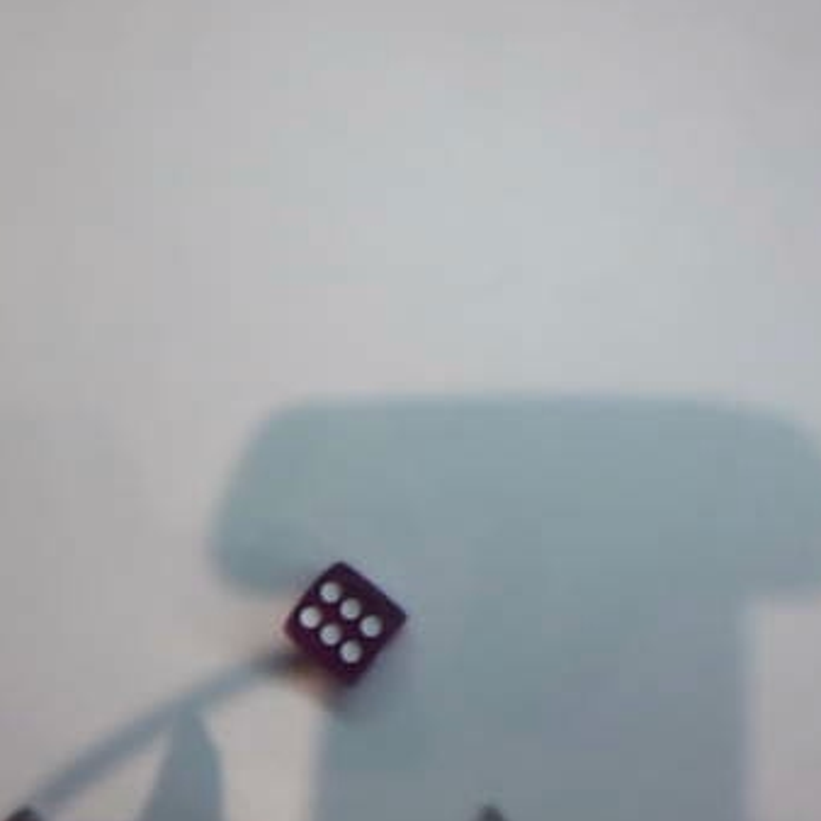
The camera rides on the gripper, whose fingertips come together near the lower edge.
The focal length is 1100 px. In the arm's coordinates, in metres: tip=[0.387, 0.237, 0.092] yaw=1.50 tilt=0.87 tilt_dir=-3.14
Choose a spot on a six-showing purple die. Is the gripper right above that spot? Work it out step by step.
Six-showing purple die: at (343, 623)
Spot straight below the gripper: (328, 785)
Error right in the picture ≈ 0.004 m
Error up in the picture ≈ 0.019 m
Picture right, in the arm's axes = (cos(yaw), sin(yaw)) = (cos(1.50), sin(1.50)) = (0.071, 0.997)
Picture up, in the arm's axes = (-sin(yaw), cos(yaw)) = (-0.997, 0.071)
Move = error right * picture right + error up * picture up = 0.004 * (0.071, 0.997) + 0.019 * (-0.997, 0.071) = (-0.019, 0.005) m
Target = tip + move = (0.387, 0.237) + (-0.019, 0.005) = (0.368, 0.242) m
Length of the move = sqrt((-0.019)^2 + 0.005^2) = 0.01965 m
Lined up (within 0.02 m)? 0.01965 < 0.02, so yes
